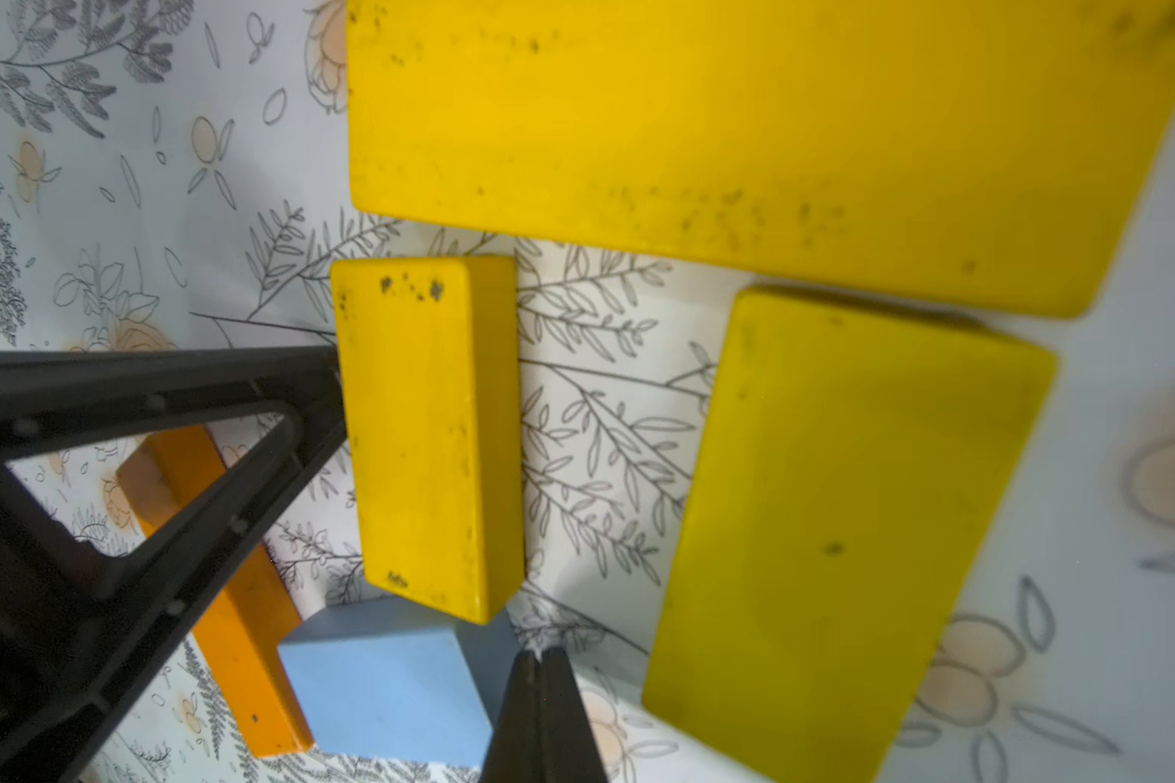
Q: how wide the straight yellow block seen at (422,313) is? Use metres. Leave out the unit.
A: 0.032
Q: So how far is the light blue block seen at (398,671) from the orange block seen at (251,683)? Use metres. Leave out the unit.
A: 0.062
Q: Along its longest axis, how long is the straight yellow block seen at (422,313)? Use metres. Leave out the unit.
A: 0.058
Q: Order the orange block seen at (251,683) and the straight yellow block seen at (422,313) by distance to the camera: which is closest?
A: straight yellow block
